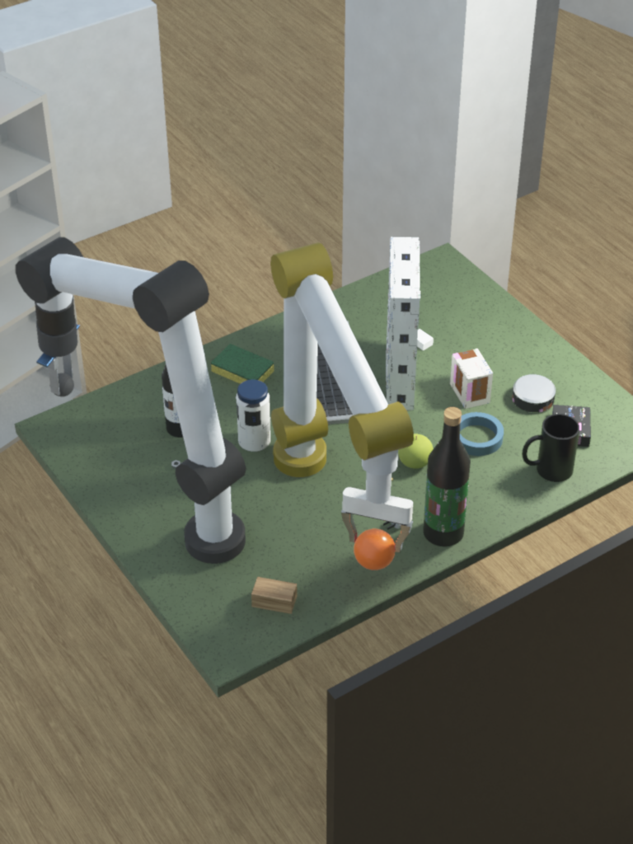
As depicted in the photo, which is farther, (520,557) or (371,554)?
(520,557)

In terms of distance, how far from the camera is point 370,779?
241.4 centimetres

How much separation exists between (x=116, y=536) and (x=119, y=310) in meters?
1.813

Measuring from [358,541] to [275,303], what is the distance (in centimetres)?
199.2

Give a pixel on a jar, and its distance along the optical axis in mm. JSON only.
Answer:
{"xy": [253, 415], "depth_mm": 3051}

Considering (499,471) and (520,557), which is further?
(520,557)

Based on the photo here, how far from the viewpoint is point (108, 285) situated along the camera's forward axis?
2.659 m

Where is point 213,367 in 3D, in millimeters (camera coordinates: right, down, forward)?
(-211, -113, 3281)

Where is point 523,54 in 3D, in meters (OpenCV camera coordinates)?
(0.490, -0.868, 3.774)

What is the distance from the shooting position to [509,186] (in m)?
4.029

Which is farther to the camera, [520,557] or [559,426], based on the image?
[520,557]

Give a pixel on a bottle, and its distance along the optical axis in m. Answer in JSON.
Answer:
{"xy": [447, 485], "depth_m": 2.830}

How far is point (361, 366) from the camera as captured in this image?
2.693 m

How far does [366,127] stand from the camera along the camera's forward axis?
13.641ft

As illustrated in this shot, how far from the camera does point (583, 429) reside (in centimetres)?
312.7

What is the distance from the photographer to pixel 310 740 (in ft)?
11.721

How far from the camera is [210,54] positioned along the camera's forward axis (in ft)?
18.810

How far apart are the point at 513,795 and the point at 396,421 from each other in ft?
2.233

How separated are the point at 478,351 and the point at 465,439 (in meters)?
0.208
